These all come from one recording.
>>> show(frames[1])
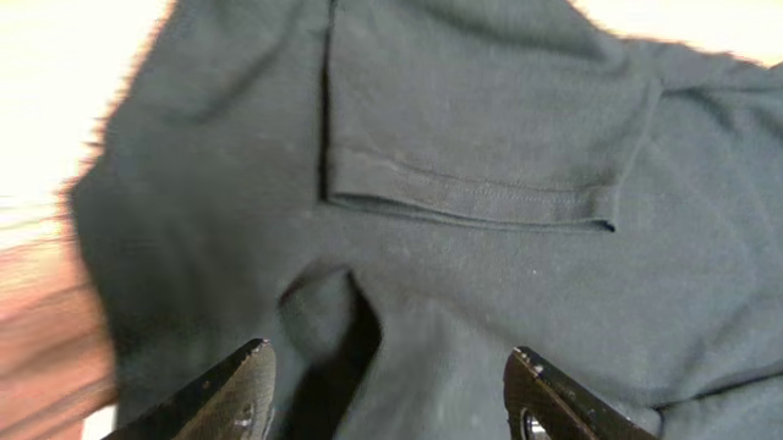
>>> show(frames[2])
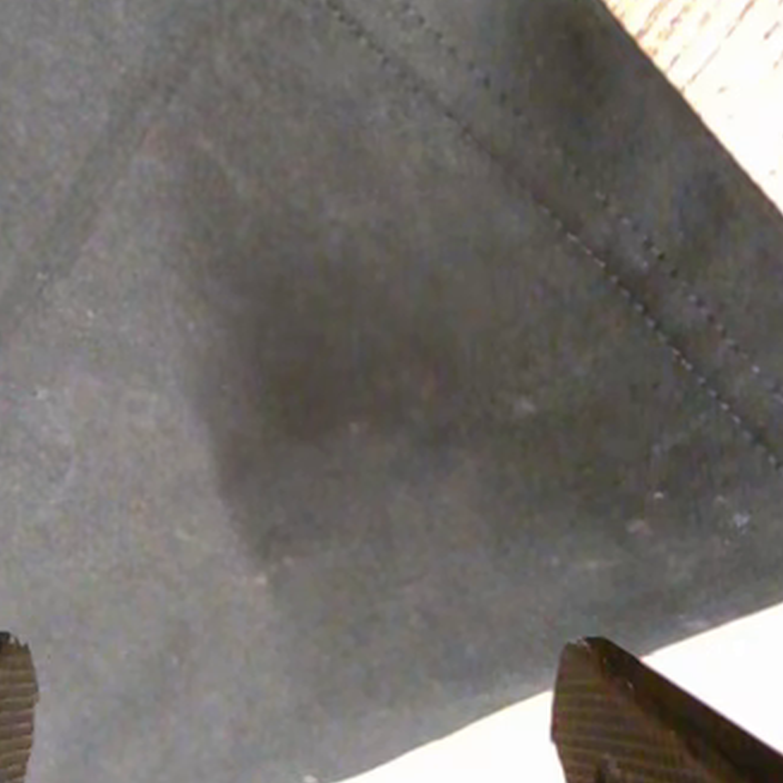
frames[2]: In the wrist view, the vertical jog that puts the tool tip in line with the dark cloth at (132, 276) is 3.2 centimetres up.
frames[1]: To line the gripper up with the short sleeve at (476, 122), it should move 3.8 centimetres to the right and 3.3 centimetres up.
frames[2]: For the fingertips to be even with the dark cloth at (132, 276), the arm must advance 6.2 centimetres.
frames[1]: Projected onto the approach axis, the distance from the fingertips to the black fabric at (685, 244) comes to 12.7 centimetres.
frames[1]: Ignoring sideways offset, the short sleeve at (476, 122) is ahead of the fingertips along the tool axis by 11.1 centimetres.
